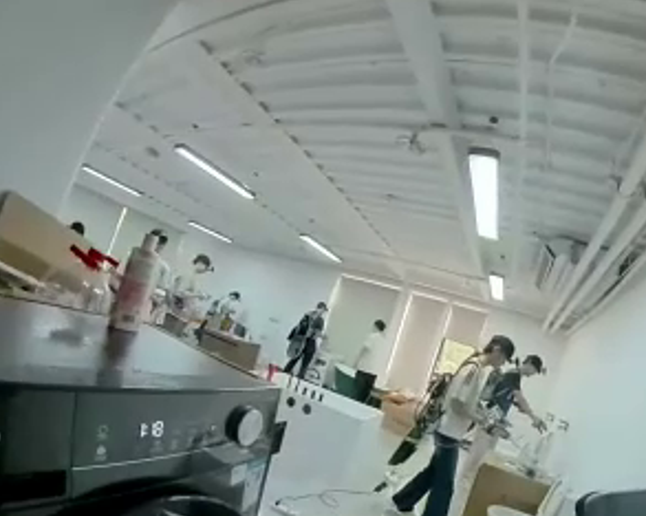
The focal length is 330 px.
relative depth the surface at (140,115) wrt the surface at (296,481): 5.1 feet
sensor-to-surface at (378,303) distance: 16.1 feet
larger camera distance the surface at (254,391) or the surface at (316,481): the surface at (316,481)
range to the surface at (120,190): 19.0 feet
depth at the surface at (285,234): 17.8 feet
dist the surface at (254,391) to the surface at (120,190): 20.9 feet
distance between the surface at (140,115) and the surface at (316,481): 14.1 feet
